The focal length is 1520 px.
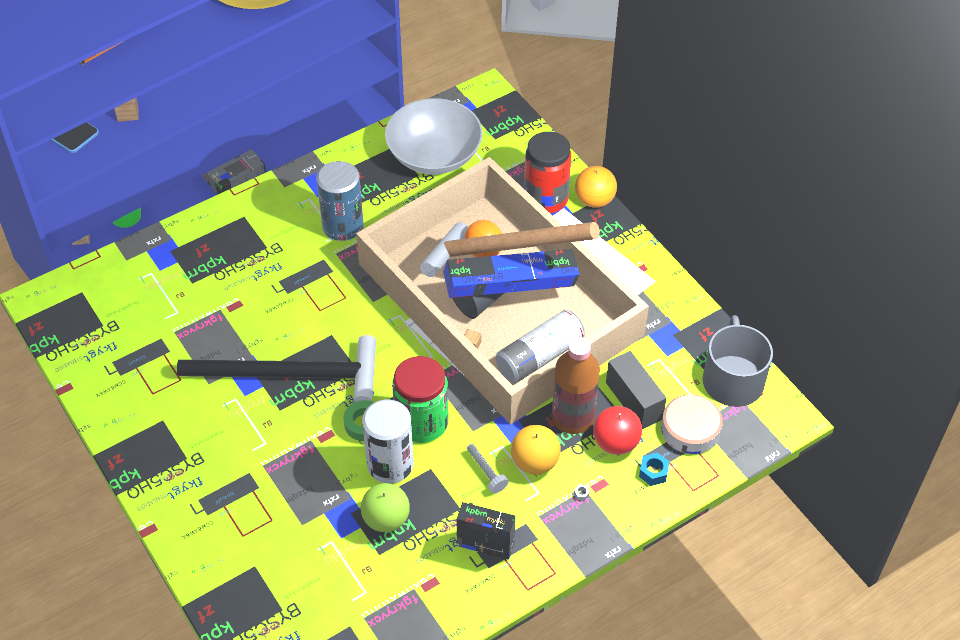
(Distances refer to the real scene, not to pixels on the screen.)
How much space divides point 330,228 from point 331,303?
0.426ft

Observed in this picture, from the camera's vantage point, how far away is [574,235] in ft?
7.04

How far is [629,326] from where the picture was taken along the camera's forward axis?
2243 millimetres

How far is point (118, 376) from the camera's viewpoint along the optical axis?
7.389ft

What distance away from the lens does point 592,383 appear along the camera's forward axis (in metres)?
2.10

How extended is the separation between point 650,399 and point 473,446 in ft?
0.86

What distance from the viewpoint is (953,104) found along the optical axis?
2090 millimetres

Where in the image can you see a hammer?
(500,242)

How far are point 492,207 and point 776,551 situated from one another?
3.242 feet

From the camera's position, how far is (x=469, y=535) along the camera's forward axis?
2048 millimetres

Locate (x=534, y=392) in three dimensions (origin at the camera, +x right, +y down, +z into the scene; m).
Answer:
(0.078, 0.104, 2.183)

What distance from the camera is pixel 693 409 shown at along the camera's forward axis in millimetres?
2178

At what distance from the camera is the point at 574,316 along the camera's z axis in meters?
2.25

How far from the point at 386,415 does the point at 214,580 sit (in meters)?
0.32

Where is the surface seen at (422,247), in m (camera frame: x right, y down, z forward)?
(-0.091, -0.115, 2.399)

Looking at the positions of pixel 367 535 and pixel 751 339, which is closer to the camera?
pixel 367 535

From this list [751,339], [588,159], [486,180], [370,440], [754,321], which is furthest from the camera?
[588,159]

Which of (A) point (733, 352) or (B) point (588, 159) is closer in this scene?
(A) point (733, 352)

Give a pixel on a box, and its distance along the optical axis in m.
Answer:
[485,530], 2.025 m
